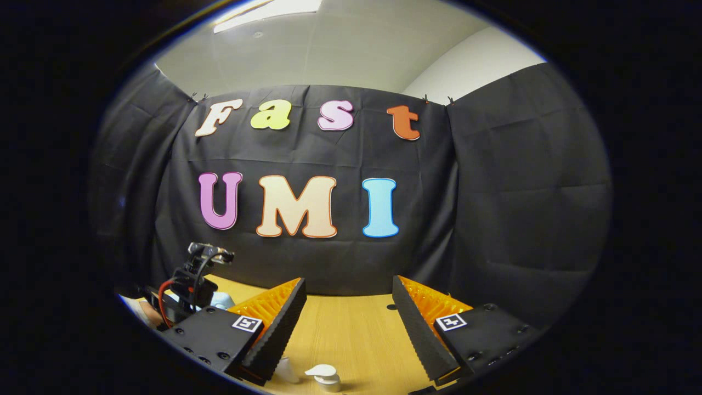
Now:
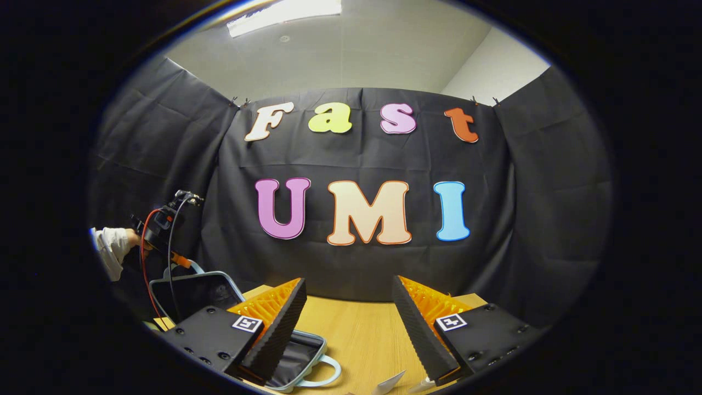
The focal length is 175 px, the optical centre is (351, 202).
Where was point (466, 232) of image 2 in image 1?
[395, 229]
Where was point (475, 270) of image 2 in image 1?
[410, 268]
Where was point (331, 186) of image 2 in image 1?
[262, 180]
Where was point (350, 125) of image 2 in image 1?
[288, 122]
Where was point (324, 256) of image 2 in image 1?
[254, 246]
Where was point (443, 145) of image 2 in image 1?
[379, 142]
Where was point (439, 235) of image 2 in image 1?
[365, 230]
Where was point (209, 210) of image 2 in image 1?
[161, 202]
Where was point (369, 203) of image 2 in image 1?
[296, 197]
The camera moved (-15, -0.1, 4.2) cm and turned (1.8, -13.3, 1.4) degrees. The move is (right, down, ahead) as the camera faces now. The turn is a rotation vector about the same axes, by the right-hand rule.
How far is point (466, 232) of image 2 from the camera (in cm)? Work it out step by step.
In image 1: (395, 229)
Lens distortion: too large to triangulate
Depth by eye ~ 68.6 cm
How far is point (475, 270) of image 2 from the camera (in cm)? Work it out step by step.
In image 1: (410, 268)
Lens distortion: too large to triangulate
Depth by eye ~ 66.1 cm
